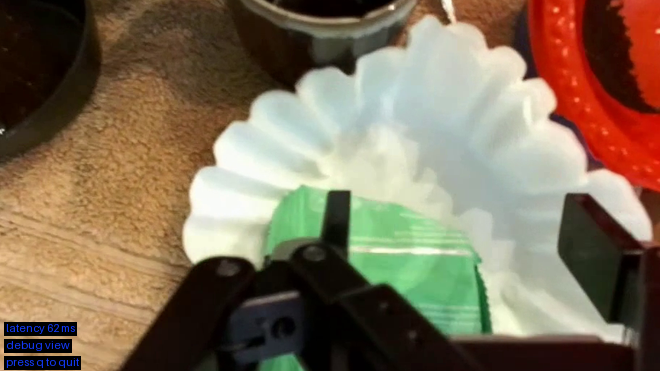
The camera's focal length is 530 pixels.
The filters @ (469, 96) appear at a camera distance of 188 mm.
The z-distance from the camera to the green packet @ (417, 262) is 192 mm.
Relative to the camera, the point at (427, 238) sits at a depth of 198 mm.
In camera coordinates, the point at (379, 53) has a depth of 181 mm.
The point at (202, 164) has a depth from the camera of 226 mm.
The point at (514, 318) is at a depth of 216 mm.
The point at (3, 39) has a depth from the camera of 224 mm.
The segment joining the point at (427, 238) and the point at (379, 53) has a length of 70 mm.
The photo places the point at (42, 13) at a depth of 228 mm.
